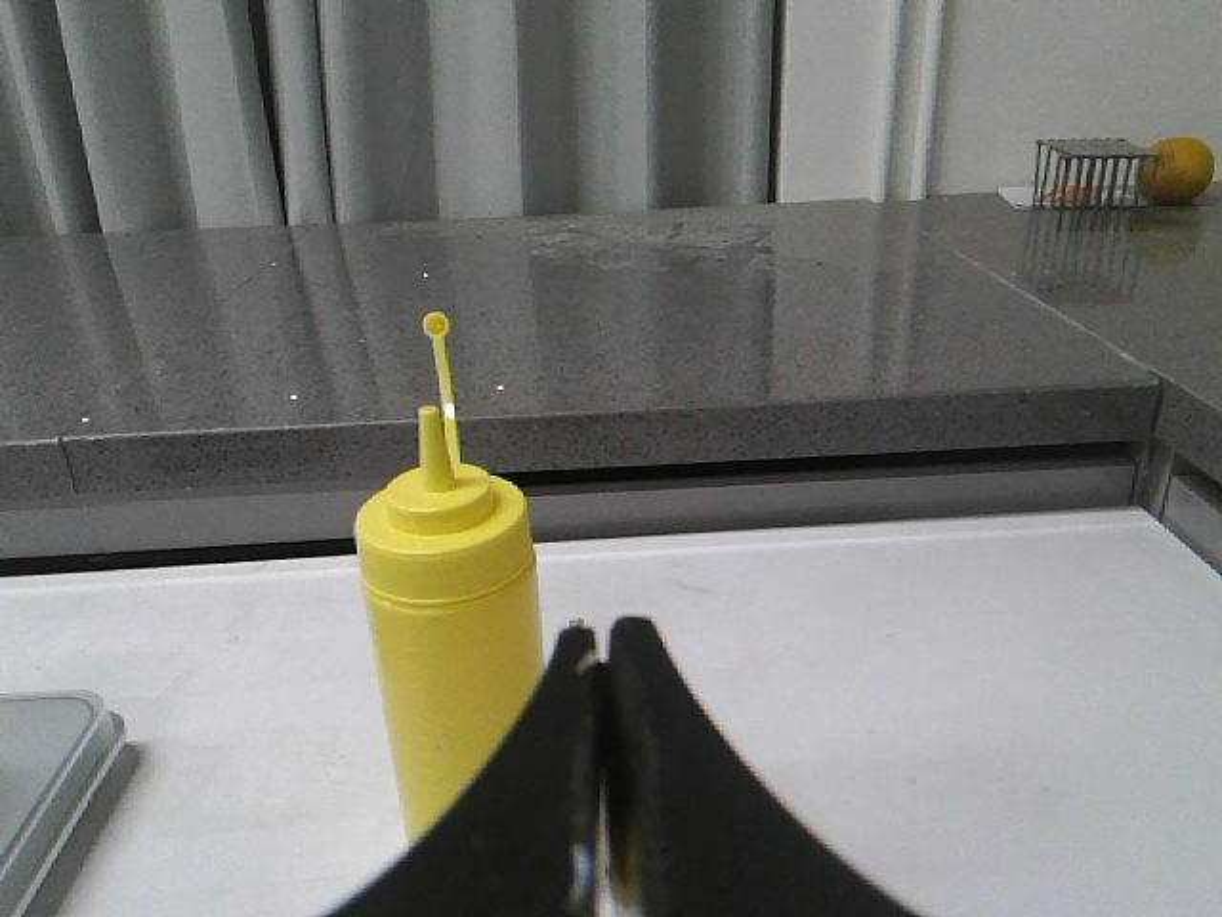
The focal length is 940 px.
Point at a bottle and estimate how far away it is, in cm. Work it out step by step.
Position in the image: (443, 535)
Edge pixels: (365, 585), (533, 558)
Size in the image = √((533 − 365)² + (585 − 558)²) = 170 px
Physical size ≈ 5.9 cm
Distance from the camera = focal length × physical size / size in the image = 940 × 5.9 / 170 = 32.6 cm
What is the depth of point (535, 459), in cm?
59.5
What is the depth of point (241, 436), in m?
0.58
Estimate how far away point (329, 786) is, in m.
0.44
